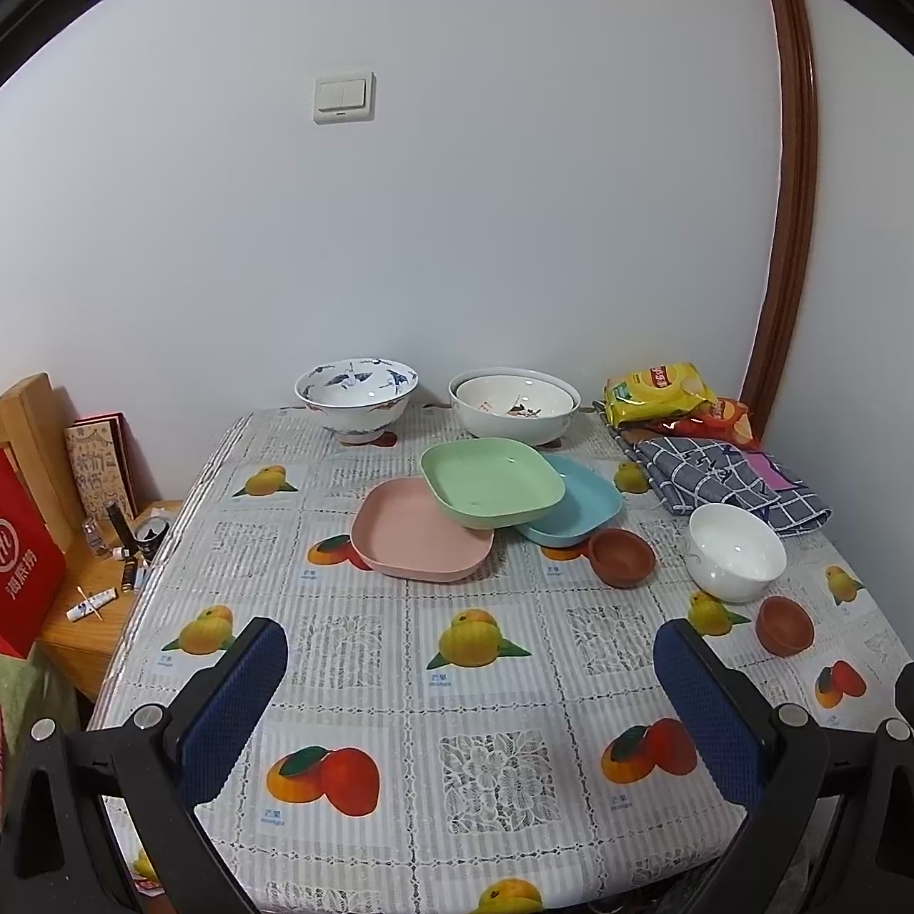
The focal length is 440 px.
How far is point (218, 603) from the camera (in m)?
0.37
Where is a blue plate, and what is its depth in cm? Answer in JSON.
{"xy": [592, 501], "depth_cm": 51.6}
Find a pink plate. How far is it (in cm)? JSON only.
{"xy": [401, 530], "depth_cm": 46.3}
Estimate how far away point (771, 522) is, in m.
0.49
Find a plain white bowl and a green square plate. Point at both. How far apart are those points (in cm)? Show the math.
Plain white bowl: pixel (734, 556), depth ≈ 43.1 cm
Green square plate: pixel (484, 482), depth ≈ 49.2 cm
Gap in the image plane ≈ 29.5 cm
Depth gap = 49.2 - 43.1 = 6.1 cm
Distance = sqrt(gap in the image plane^2 + depth gap^2) = sqrt(29.5^2 + 6.1^2) = 30.1 cm
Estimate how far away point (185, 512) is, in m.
0.47
